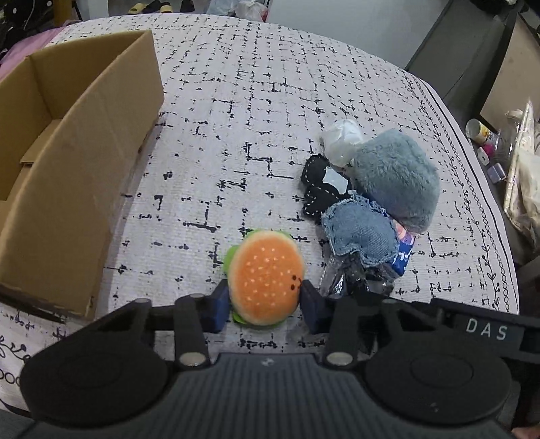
Operator: From the camera's spot, on which side of the grey fluffy plush seen at (392, 171) should I tell someone to look for the round burger plush seen at (265, 267), right or left?
Robot: left
Operator: From the camera's spot, on which side of the round burger plush seen at (265, 267) should I tell someone to look for the grey fluffy plush seen at (392, 171), right or left?
Robot: right
